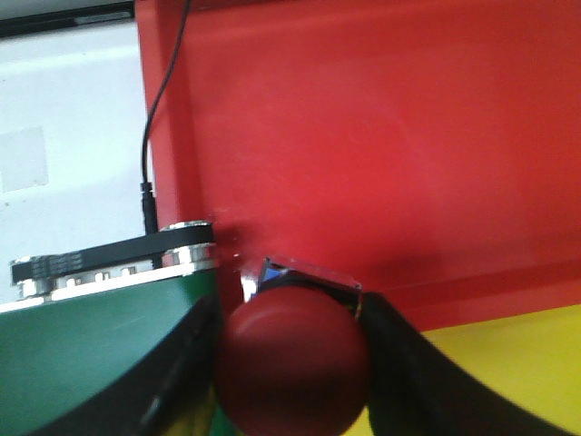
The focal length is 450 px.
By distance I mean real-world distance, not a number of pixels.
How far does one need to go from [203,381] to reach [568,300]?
0.248 meters

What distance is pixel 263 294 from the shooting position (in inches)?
3.93

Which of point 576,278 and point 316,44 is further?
point 316,44

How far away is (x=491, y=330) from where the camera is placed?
0.945 ft

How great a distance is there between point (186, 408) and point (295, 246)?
8.48 inches

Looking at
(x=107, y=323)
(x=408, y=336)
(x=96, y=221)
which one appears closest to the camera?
(x=408, y=336)

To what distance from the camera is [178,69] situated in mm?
305

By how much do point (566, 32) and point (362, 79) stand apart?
5.94 inches

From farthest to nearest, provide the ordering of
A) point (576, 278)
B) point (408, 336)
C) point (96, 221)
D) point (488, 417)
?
point (96, 221)
point (576, 278)
point (408, 336)
point (488, 417)

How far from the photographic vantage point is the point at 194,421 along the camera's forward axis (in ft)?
0.282

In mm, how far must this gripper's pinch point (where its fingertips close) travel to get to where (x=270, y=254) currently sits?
177

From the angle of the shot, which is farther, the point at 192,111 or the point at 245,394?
the point at 192,111

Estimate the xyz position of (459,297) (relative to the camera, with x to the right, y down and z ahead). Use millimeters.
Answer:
(101, 53, 265)

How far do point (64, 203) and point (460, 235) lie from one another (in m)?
0.265

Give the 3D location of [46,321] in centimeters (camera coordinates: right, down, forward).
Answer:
(-11.8, 5.6, 22.1)

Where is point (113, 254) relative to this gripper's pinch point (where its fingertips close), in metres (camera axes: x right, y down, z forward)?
(-0.093, -0.007, 0.116)

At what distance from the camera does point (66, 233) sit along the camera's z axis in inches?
11.72

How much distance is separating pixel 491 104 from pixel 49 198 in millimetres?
309

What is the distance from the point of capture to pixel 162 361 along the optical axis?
8.2 cm

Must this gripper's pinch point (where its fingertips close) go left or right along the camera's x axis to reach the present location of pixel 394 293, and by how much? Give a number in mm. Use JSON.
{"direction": "right", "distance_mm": 65}

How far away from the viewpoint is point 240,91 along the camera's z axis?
312mm

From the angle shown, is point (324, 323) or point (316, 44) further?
point (316, 44)

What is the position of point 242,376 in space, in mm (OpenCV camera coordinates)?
(-9, 35, 92)

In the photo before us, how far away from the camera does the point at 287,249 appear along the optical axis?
0.294 meters

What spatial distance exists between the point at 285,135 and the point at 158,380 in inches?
9.68

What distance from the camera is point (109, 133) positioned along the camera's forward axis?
1.021 ft

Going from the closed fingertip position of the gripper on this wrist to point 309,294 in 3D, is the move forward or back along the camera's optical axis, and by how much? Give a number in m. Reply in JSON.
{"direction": "back", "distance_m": 0.018}
